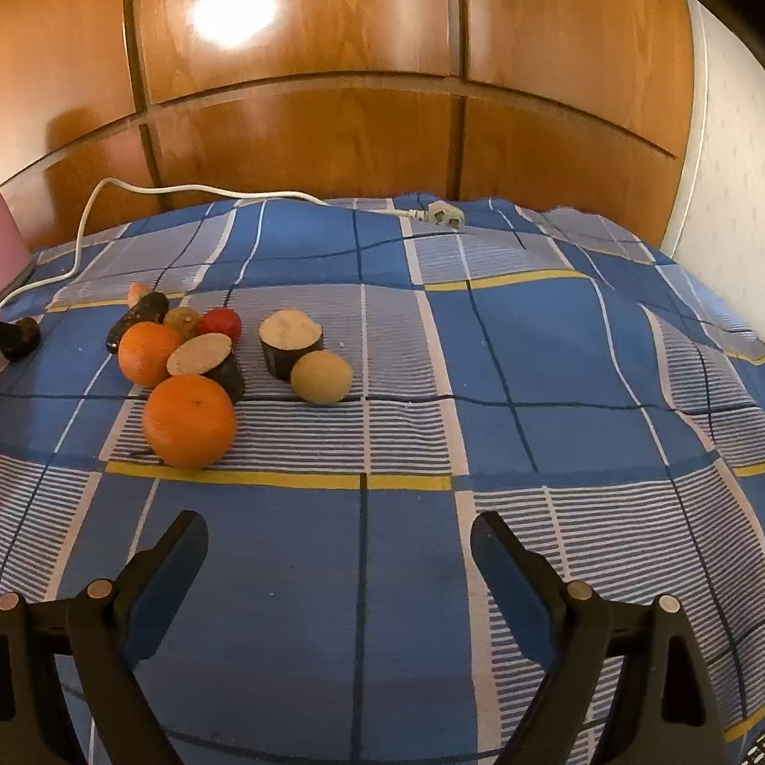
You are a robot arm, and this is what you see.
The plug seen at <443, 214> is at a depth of 29.0 centimetres.
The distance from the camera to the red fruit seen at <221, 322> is 19.4 centimetres.
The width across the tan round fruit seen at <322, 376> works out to 2.9 centimetres.
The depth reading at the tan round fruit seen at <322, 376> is 16.4 centimetres.
